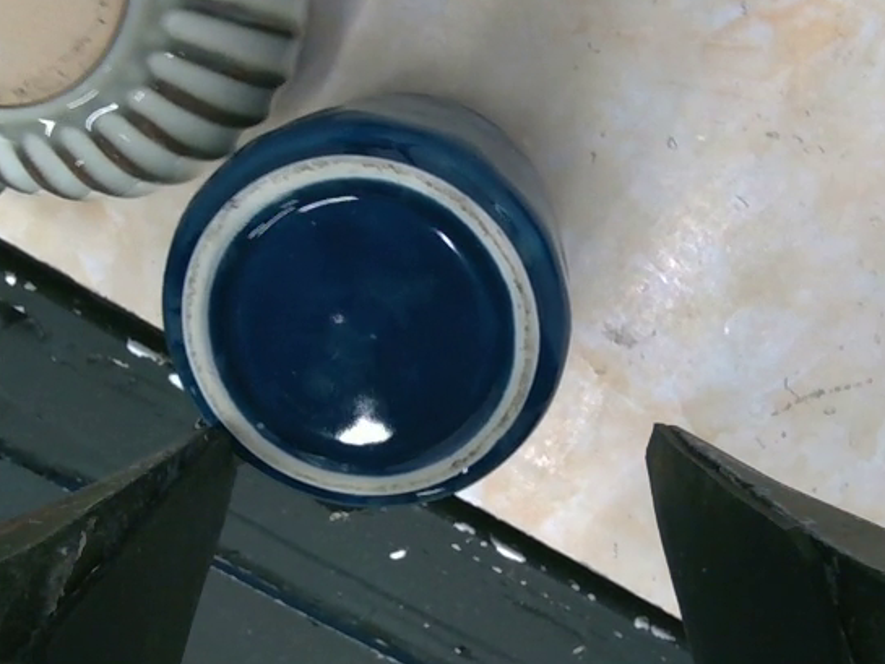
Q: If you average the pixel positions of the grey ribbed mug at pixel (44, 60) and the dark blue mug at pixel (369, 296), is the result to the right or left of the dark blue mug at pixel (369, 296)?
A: Left
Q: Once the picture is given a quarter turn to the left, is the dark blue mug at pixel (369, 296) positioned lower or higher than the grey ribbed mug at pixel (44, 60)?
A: Higher
